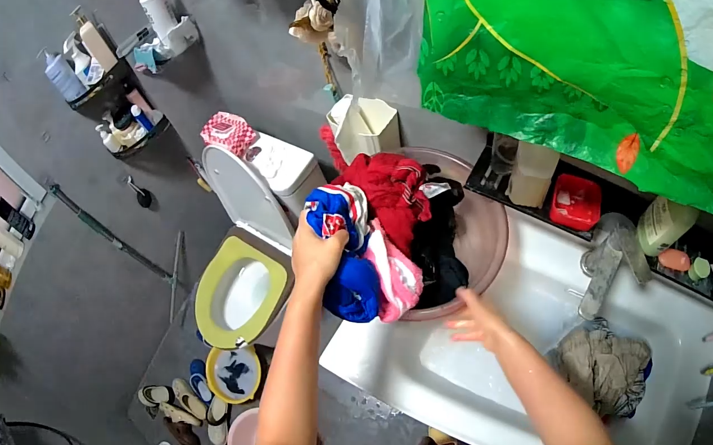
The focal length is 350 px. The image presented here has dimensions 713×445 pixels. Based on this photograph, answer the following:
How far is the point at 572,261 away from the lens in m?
0.622

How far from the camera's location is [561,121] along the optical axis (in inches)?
11.97

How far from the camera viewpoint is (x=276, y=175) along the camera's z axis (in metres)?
0.972

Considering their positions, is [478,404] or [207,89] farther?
[207,89]

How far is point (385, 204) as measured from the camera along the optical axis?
55.3 centimetres

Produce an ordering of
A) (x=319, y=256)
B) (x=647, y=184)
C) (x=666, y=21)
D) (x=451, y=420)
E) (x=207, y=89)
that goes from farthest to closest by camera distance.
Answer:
(x=207, y=89) > (x=451, y=420) > (x=319, y=256) > (x=647, y=184) > (x=666, y=21)

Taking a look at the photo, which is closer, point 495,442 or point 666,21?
point 666,21

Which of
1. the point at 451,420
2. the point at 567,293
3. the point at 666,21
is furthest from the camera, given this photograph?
the point at 567,293

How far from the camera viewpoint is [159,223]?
1.418m

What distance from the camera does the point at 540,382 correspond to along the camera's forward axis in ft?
1.196

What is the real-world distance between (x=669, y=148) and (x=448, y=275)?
423 mm

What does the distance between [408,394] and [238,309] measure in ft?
3.123

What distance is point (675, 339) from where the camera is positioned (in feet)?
1.590

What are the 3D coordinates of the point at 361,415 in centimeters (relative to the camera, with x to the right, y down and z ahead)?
(-0.8, 78.3, 125.4)

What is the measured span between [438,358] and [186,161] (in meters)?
1.252

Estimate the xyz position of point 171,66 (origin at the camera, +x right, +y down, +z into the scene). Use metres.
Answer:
(-0.728, -0.568, 1.081)

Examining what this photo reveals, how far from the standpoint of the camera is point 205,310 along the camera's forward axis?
121.4cm

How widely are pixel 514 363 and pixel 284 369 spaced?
0.302m

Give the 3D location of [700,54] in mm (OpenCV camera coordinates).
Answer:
(266, -135, 144)

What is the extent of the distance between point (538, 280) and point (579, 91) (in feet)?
1.646

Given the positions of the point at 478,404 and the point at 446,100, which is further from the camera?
the point at 478,404

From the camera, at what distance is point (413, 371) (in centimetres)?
62.6

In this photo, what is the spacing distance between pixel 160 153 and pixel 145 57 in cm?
44.4
